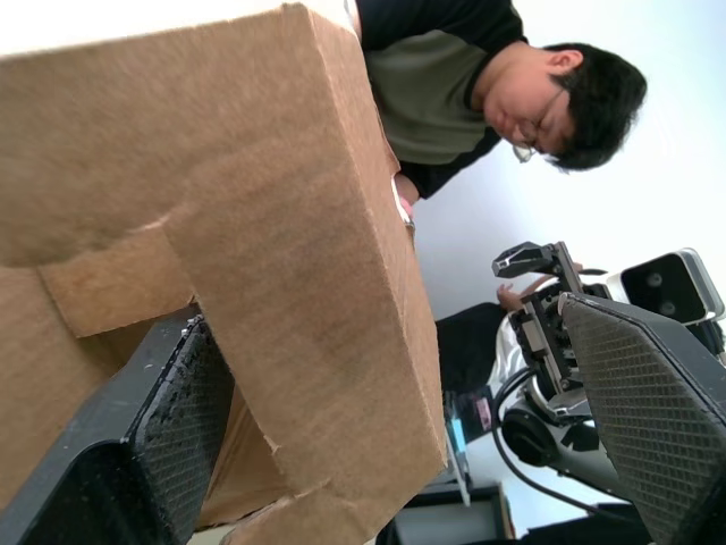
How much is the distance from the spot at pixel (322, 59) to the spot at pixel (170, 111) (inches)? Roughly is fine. 1 inch
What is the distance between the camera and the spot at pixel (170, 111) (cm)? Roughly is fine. 6 centimetres
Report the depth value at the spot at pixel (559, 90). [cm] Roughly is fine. 81 centimetres
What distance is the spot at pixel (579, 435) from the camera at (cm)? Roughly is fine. 38 centimetres
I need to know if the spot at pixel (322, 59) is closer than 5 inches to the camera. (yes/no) Yes
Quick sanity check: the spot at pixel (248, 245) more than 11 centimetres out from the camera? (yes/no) No
